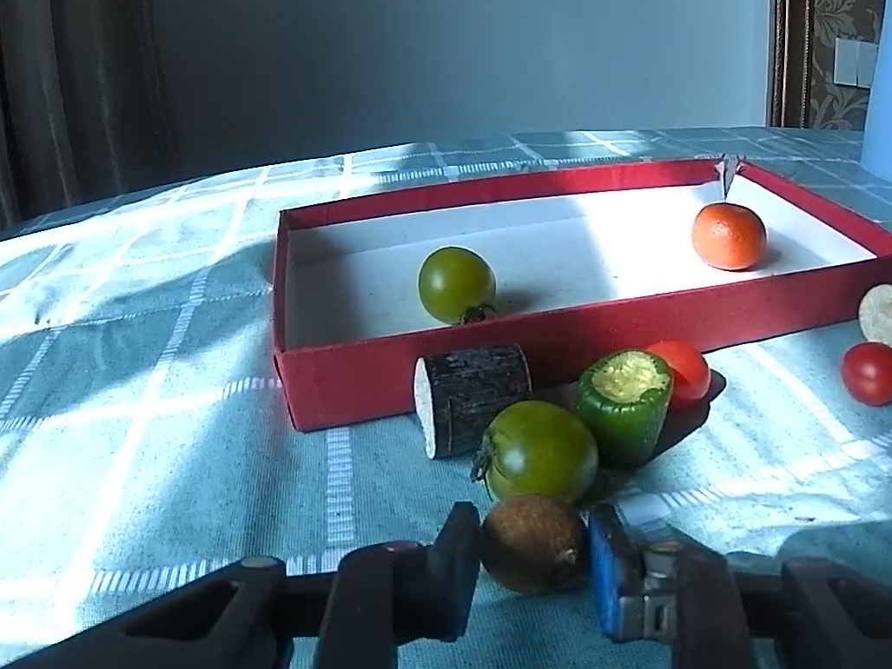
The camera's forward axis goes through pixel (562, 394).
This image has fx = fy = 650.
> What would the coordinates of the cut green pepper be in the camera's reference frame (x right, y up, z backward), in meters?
(0.028, -0.010, -0.207)
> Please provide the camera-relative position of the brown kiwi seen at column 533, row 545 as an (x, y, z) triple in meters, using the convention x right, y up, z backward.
(-0.001, -0.042, -0.144)
